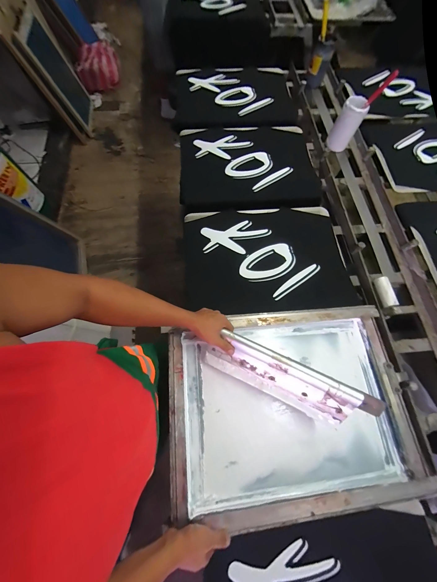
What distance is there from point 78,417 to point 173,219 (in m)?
1.580

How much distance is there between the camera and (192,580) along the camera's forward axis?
1052 millimetres

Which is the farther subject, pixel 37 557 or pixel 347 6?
pixel 347 6

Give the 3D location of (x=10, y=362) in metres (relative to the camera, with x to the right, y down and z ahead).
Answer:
(-0.168, 0.058, 0.172)

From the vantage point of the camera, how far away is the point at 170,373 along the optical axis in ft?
1.860

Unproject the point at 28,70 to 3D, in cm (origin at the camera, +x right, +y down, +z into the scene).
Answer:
(-131.1, -151.8, 146.3)

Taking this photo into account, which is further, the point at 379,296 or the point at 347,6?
the point at 347,6

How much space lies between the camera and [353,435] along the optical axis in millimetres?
569

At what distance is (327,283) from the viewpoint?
732 millimetres

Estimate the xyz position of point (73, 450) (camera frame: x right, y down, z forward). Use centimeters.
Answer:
(-14.1, 15.5, 20.7)

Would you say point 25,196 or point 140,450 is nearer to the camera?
point 140,450

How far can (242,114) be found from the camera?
3.365 feet

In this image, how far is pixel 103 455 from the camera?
0.838 ft

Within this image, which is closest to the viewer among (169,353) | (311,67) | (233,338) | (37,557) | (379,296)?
(37,557)

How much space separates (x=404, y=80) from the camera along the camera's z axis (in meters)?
1.171

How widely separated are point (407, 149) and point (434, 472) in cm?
124.1

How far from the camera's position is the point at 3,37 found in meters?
1.263

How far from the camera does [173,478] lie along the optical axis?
1.595 feet

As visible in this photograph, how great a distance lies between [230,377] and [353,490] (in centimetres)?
38.7

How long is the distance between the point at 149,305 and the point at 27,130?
2524 mm

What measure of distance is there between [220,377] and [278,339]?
20.8cm

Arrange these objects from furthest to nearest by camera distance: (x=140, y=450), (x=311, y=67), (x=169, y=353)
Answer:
1. (x=311, y=67)
2. (x=169, y=353)
3. (x=140, y=450)

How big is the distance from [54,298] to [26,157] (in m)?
2.343
